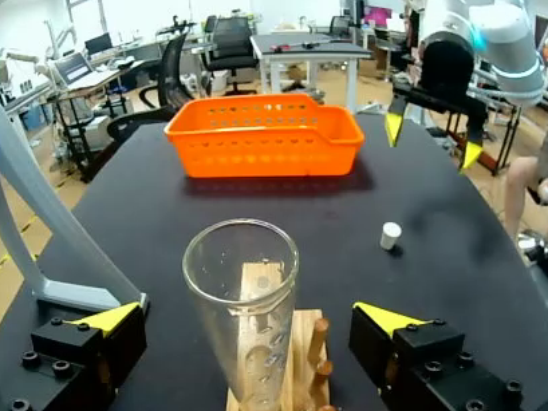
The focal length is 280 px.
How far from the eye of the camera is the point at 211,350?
0.231 meters

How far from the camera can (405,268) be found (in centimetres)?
29.5

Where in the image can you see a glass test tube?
[243, 351]

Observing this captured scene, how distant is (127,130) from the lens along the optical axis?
3.962 feet

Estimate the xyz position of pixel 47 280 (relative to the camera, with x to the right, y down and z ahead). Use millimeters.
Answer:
(-276, 95, 260)

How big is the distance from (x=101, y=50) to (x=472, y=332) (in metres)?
6.301

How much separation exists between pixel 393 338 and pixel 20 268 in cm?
35.1

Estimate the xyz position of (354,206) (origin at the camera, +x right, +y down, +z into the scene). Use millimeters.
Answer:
(111, 2, 382)

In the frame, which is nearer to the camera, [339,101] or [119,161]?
[119,161]

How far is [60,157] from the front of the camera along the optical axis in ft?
7.168

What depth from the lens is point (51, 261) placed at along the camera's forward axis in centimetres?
30.2

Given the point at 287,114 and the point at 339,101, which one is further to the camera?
the point at 339,101

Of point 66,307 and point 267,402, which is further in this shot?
point 66,307

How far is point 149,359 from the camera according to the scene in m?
0.217

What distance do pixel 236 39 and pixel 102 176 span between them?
2863 mm

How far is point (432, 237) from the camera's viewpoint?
329mm

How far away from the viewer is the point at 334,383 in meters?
0.203

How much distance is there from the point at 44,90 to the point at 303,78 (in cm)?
315.7
